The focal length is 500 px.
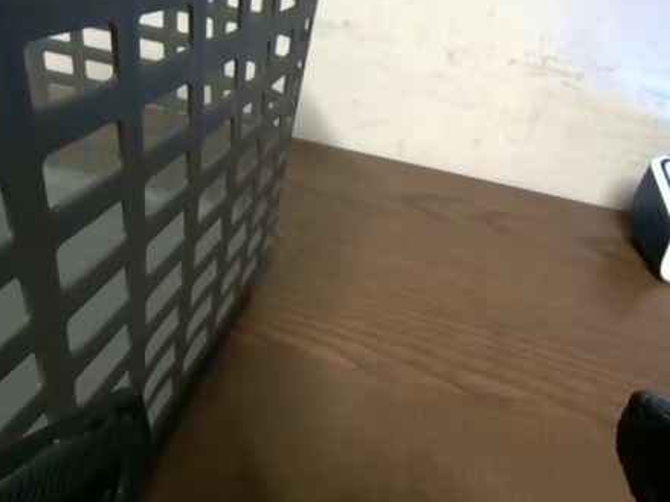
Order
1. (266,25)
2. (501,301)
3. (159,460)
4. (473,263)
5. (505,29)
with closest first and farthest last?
(266,25), (159,460), (501,301), (473,263), (505,29)

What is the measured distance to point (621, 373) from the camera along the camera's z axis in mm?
347

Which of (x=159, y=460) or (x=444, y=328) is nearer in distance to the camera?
(x=159, y=460)

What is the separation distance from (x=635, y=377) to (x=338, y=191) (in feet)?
1.065

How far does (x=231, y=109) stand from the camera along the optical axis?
18.2 cm

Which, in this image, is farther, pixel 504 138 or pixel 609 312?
pixel 504 138

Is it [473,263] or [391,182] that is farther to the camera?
[391,182]

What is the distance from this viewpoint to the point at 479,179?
0.602 metres

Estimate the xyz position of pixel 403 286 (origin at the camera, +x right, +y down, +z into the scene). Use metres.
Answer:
(0.058, 0.029, 0.406)

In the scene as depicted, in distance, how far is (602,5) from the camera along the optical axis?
0.472 meters

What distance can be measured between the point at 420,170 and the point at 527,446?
1.242 ft

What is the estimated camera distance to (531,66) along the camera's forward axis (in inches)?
20.50

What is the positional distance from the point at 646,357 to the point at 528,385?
115 mm

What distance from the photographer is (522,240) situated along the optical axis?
19.29 inches

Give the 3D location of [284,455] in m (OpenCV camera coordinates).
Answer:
(-0.026, 0.110, 0.271)

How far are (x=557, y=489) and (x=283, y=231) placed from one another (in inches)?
11.62

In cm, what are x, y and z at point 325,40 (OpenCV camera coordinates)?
(-0.9, -24.2, 56.8)

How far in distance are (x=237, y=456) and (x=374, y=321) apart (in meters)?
0.140

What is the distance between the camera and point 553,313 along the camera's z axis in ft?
1.299

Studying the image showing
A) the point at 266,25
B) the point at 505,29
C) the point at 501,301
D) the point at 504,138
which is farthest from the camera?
the point at 504,138

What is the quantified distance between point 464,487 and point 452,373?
3.21 inches

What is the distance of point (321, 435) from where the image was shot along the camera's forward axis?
284 millimetres

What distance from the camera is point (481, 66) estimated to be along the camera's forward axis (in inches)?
21.06
